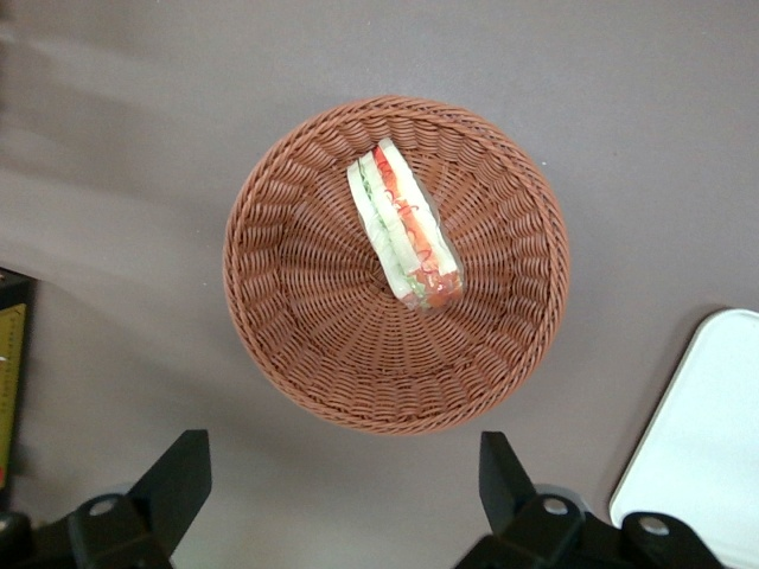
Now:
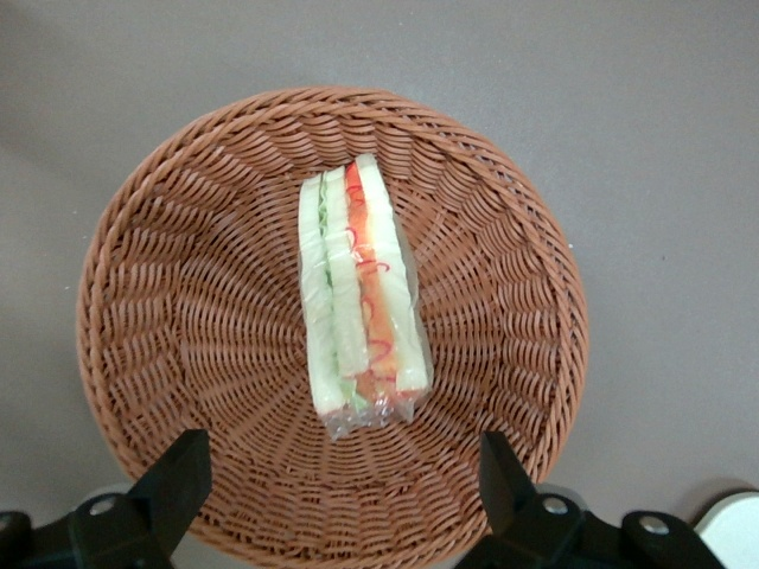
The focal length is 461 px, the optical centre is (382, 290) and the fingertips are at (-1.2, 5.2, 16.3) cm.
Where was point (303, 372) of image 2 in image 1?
[377, 299]
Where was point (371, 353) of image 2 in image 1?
[420, 258]
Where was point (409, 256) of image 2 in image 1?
[430, 199]
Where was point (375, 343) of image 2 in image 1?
[421, 252]
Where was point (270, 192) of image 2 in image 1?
[326, 181]
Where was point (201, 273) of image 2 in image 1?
[292, 249]
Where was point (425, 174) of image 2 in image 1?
[427, 141]
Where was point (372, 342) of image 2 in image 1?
[419, 252]
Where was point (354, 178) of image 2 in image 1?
[380, 157]
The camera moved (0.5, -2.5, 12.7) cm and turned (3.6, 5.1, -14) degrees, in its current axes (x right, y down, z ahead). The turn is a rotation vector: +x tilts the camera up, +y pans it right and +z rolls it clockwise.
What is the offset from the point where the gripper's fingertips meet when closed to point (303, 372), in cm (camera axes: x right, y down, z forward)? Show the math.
In image 1: (377, 299)
Lens distortion: small
Without the rotation = (377, 299) rotated by (-3.6, -5.1, 14) degrees = (331, 321)
Parallax in y = 321 - 372 = -51 px
Pixels from centre = 321 - 290 = 31 px
Depth = (focal length * move down - pixels from centre * move ahead) / parallax = (461 * (-2.5) - 31 * 12.7) / (-51) = (-1152.5 - 393.7) / (-51) = -1546.2 / (-51) = 30.3 cm
Right of the camera = (x - centre x) * depth / focal length = (303 - 382) * 30.3 / 461 = -5.2 cm
Down from the camera = (y - centre y) * depth / focal length = (372 - 290) * 30.3 / 461 = 5.4 cm
From the fingertips = (right, down, depth) - fingertips = (-5.2, 5.4, 30.3) - (-1.2, 5.2, 16.3) = (-4.0, 0.2, 14.0) cm
Would closing now pinch that exact spot? no
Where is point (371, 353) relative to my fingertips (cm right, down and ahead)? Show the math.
In image 1: (420, 258)
Lens distortion: small
Without the rotation = (420, 258) rotated by (-3.6, -5.1, 14) degrees = (382, 292)
Parallax in y = 292 - 353 = -61 px
Pixels from centre = 292 - 290 = 2 px
Depth = (focal length * move down - pixels from centre * move ahead) / parallax = (461 * (-2.5) - 2 * 12.7) / (-61) = (-1152.5 - 25.4) / (-61) = -1177.9 / (-61) = 19.3 cm
Right of the camera = (x - centre x) * depth / focal length = (371 - 382) * 19.3 / 461 = -0.5 cm
Down from the camera = (y - centre y) * depth / focal length = (353 - 290) * 19.3 / 461 = 2.6 cm
From the fingertips = (right, down, depth) - fingertips = (-0.5, 2.6, 19.3) - (-1.2, 5.2, 16.3) = (0.7, -2.6, 3.0) cm
Would closing now pinch that exact spot? no
